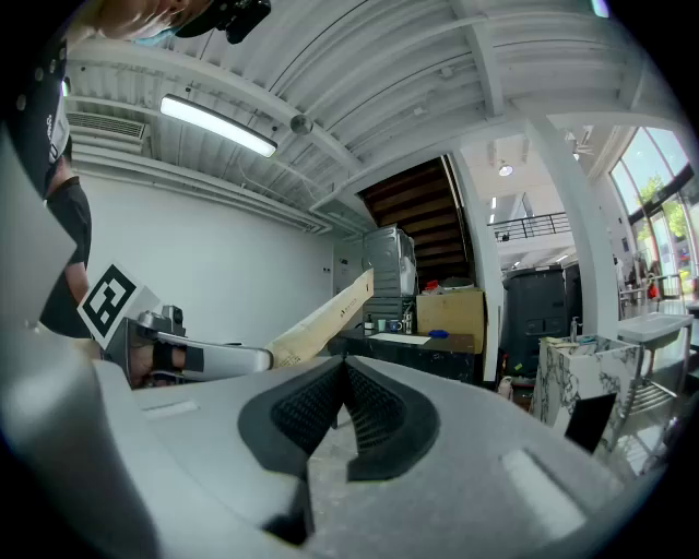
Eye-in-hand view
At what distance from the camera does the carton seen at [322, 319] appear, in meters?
Roughly 0.18 m from the viewpoint.
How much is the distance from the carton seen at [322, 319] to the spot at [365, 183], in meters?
Approximately 2.22 m.
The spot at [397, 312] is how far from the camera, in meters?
The camera is 1.66 m from the spot at [397, 312].
